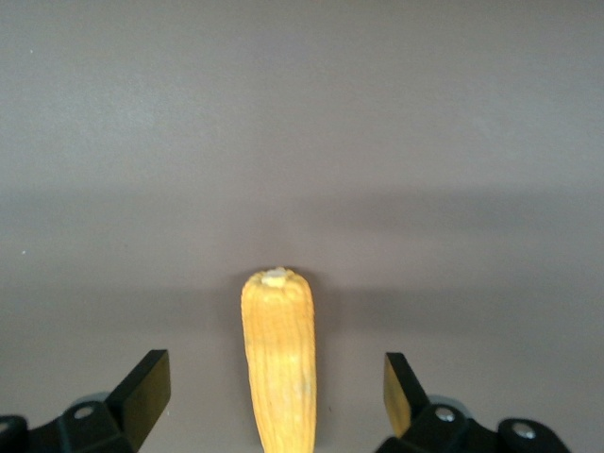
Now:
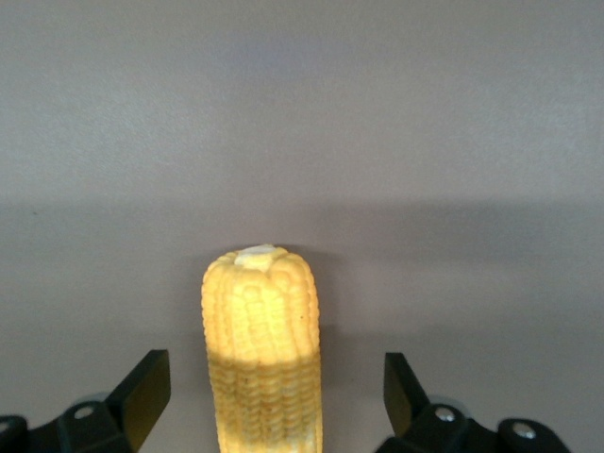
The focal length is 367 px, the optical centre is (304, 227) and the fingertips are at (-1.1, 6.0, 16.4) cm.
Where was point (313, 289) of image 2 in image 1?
[311, 302]
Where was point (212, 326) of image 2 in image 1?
[249, 328]
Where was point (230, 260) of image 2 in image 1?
[258, 280]
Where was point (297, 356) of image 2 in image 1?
[302, 358]
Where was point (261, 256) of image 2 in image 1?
[278, 278]
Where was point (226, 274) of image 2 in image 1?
[257, 290]
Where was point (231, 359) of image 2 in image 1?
[262, 359]
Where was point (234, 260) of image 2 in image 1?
[261, 279]
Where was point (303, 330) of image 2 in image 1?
[306, 335]
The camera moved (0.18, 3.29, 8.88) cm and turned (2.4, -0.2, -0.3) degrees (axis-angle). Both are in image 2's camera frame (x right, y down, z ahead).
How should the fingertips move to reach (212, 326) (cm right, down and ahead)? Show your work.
Match in image 1: (249, 328)
Lens distortion: small
Corrected for the turn = (249, 328) rotated by (-2.4, 0.2, 0.3) degrees = (249, 344)
Parallax in x = 249 - 212 = 37 px
Pixels from centre = 249 - 304 = -55 px
Depth = (focal length * move right - pixels from centre * move ahead) / parallax = (367 * 0.18 - (-55) * 8.88) / 37 = (66.06 - (-488.4)) / 37 = 554.46 / 37 = 15.0 cm
Right of the camera = (x - centre x) * depth / focal length = (212 - 304) * 15.0 / 367 = -3.8 cm
Down from the camera = (y - centre y) * depth / focal length = (326 - 227) * 15.0 / 367 = 4.0 cm
Offset = (right, down, depth) - fingertips = (-3.8, 4.0, 15.0) - (-1.1, 6.0, 16.4) = (-2.7, -2.0, -1.4) cm
Would the fingertips close on that exact spot? no
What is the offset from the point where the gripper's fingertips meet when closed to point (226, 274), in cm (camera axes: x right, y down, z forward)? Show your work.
Match in image 1: (257, 290)
Lens distortion: small
Corrected for the turn = (257, 290) rotated by (-2.4, 0.2, 0.3) degrees = (258, 306)
Parallax in x = 258 - 226 = 32 px
Pixels from centre = 258 - 304 = -46 px
Depth = (focal length * move right - pixels from centre * move ahead) / parallax = (367 * 0.18 - (-46) * 8.88) / 32 = (66.06 - (-408.48)) / 32 = 474.54 / 32 = 14.8 cm
Right of the camera = (x - centre x) * depth / focal length = (226 - 304) * 14.8 / 367 = -3.1 cm
Down from the camera = (y - centre y) * depth / focal length = (274 - 227) * 14.8 / 367 = 1.9 cm
Offset = (right, down, depth) - fingertips = (-3.1, 1.9, 14.8) - (-1.1, 6.0, 16.4) = (-2.0, -4.1, -1.6) cm
Would the fingertips close on that exact spot? no
